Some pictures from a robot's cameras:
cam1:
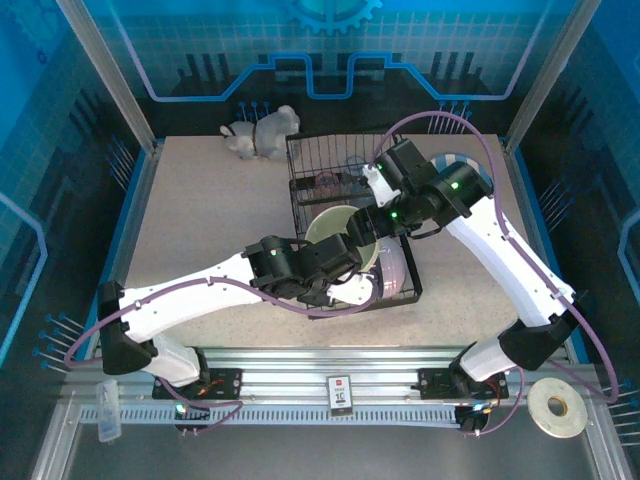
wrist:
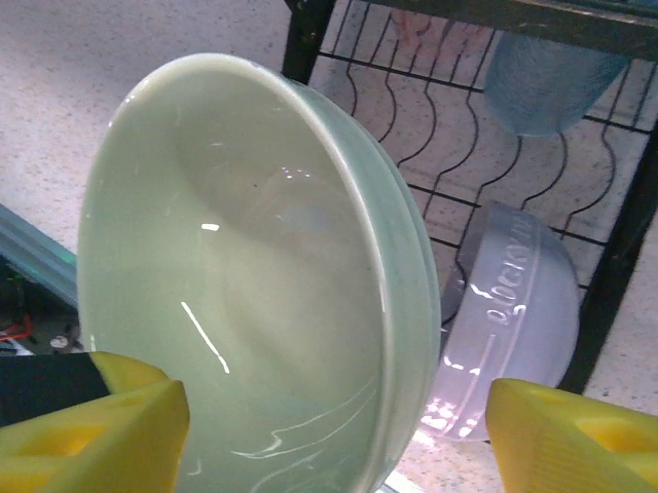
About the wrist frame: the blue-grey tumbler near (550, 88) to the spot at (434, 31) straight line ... 13.3 cm
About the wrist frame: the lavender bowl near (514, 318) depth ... 19.2 cm
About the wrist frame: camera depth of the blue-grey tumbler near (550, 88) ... 24.6 cm
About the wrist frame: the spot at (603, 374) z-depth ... 32.9 cm
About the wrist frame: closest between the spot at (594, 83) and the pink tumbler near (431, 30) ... The spot at (594, 83)
